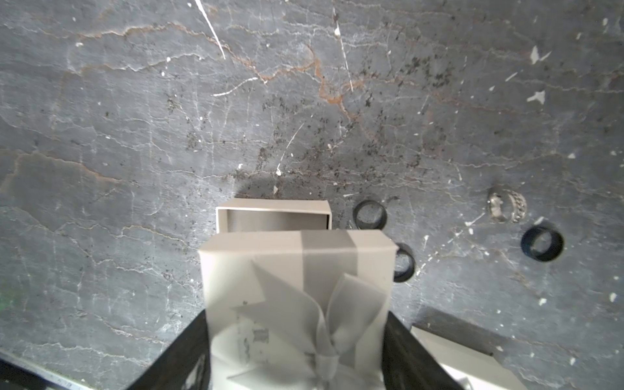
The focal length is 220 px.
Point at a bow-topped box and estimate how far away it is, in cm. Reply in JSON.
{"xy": [297, 289], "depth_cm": 7.6}
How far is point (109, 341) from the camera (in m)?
0.188
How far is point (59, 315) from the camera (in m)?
0.185
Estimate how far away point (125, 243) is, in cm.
17.2
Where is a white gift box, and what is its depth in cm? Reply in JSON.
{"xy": [308, 257], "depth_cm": 7.5}
